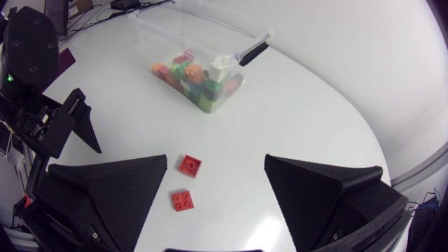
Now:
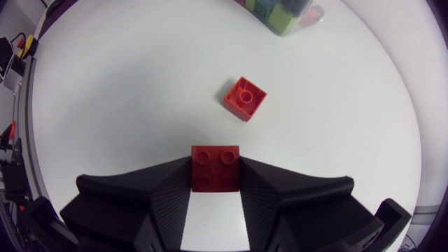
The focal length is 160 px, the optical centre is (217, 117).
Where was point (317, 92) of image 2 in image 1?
[240, 146]
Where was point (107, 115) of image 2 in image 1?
hidden
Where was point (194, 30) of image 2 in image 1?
[153, 123]
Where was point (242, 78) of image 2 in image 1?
[186, 155]
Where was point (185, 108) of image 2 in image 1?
hidden
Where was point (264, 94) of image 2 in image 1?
[200, 161]
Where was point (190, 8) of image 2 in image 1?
[147, 103]
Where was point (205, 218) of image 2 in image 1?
[186, 235]
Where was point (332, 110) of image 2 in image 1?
[254, 154]
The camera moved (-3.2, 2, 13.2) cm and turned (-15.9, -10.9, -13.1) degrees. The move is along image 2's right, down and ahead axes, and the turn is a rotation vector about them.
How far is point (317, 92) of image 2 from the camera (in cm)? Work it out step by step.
In image 1: (240, 146)
Lens distortion: too large to triangulate
Depth by eye ≈ 18.3 cm
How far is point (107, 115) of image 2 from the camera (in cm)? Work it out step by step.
In image 1: hidden, so can't triangulate
Depth by eye ≈ 16.3 cm
